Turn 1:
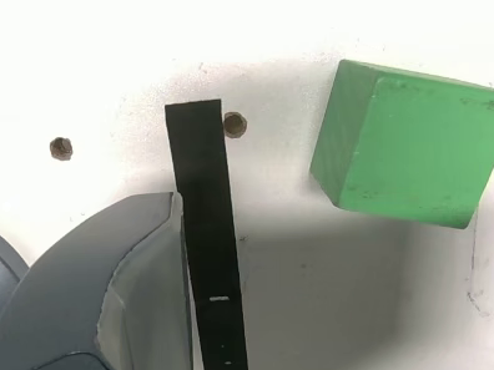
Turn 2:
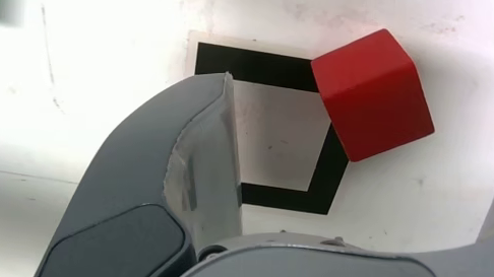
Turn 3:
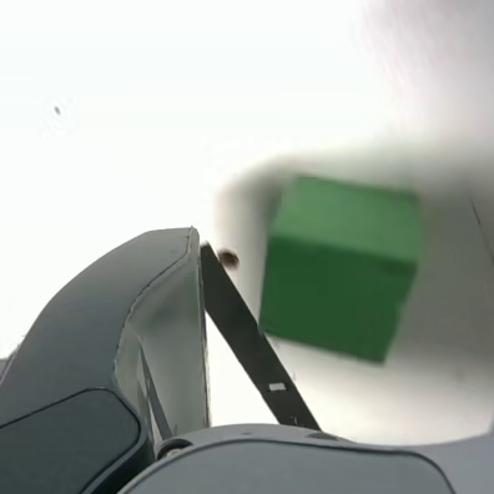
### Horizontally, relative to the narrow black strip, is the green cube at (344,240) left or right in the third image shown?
right

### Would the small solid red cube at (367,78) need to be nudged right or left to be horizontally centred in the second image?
left

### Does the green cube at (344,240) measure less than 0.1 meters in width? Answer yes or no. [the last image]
Yes

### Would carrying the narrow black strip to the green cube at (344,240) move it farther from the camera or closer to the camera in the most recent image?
closer

